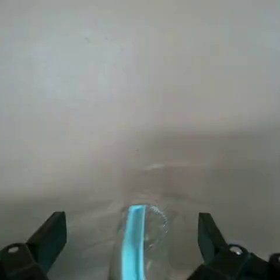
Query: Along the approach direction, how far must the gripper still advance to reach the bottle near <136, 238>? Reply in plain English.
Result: Counting only the direction the gripper points, the bottle near <136, 238> is ahead of the jaw tips by 0.092 meters.
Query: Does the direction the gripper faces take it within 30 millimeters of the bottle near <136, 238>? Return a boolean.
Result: false
